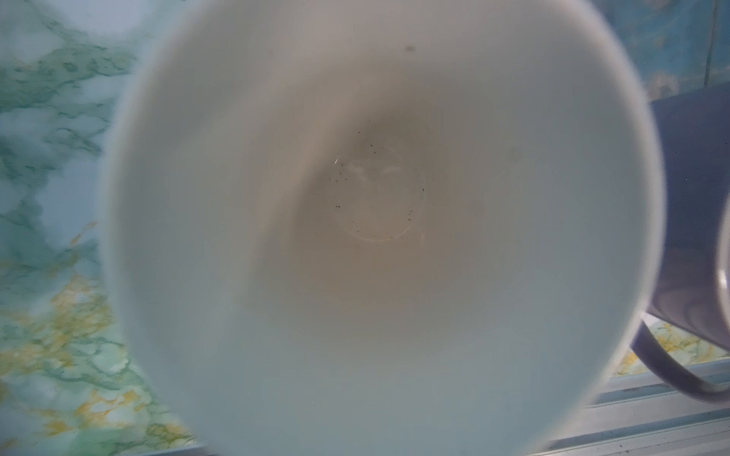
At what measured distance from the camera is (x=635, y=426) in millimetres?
192

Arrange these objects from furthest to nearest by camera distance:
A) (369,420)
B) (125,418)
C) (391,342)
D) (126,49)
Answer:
(125,418) > (126,49) > (391,342) > (369,420)

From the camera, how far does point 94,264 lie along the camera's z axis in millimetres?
129

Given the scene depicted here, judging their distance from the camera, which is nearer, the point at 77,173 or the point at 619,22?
the point at 77,173

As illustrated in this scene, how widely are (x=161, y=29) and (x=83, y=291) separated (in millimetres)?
127

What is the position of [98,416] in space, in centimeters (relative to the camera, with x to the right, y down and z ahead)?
(-15.4, 10.4, 14.0)

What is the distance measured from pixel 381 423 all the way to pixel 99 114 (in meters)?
0.17

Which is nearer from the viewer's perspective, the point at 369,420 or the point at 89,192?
the point at 369,420

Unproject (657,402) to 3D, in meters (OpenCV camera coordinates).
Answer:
(0.206, 0.135, 0.192)

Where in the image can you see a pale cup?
[375,244]

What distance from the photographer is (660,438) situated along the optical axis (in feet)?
0.64

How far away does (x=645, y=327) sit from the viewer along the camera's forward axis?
0.440 ft

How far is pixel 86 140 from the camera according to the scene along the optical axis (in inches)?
4.81

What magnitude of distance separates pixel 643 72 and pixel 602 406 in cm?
21.3

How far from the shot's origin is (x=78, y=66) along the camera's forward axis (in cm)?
11.8

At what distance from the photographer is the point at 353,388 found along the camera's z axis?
0.06 metres

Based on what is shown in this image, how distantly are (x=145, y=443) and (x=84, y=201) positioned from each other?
0.425 ft

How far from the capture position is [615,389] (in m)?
0.18
